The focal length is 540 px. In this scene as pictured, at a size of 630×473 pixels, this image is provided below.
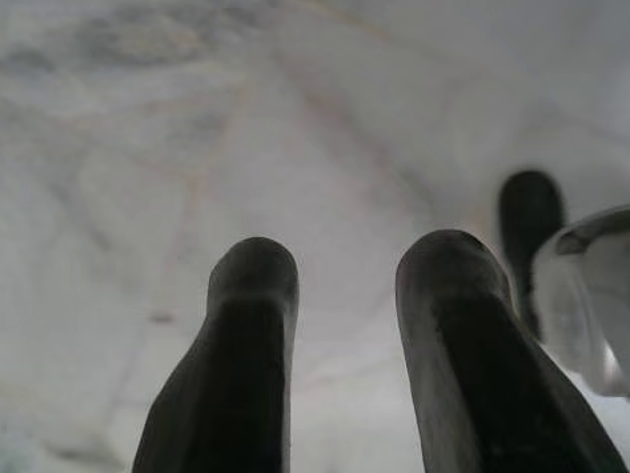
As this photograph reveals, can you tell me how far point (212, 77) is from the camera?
0.61m

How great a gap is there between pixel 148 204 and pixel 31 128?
6.87 inches

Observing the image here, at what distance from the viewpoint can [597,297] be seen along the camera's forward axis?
9.75 inches

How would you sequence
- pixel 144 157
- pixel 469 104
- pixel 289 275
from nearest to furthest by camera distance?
pixel 289 275 < pixel 469 104 < pixel 144 157

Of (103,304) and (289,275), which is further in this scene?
(103,304)

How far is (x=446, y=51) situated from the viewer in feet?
1.86

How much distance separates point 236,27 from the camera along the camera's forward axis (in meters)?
0.60

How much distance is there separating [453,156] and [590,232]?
0.30 meters

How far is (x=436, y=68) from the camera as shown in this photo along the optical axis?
57.2cm

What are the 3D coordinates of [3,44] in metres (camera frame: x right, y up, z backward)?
(-0.376, 0.231, -0.649)

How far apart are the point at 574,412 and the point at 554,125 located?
1.838ft

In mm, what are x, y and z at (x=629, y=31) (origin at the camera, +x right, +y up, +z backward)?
(311, 203, -539)

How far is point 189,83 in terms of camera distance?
61.4 centimetres

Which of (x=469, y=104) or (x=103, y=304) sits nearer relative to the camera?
(x=469, y=104)

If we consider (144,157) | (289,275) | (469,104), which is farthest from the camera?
(144,157)

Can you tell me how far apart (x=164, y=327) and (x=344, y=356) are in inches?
8.72

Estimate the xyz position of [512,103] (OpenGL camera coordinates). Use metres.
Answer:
(0.204, 0.138, -0.565)

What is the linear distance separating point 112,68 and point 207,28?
12.2 cm

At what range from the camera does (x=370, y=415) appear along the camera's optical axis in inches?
25.15

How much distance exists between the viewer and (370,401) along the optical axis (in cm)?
63.6

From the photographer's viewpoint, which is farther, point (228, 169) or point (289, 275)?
point (228, 169)

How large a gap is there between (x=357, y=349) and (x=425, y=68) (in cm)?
32.1

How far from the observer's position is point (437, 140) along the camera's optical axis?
22.92 inches
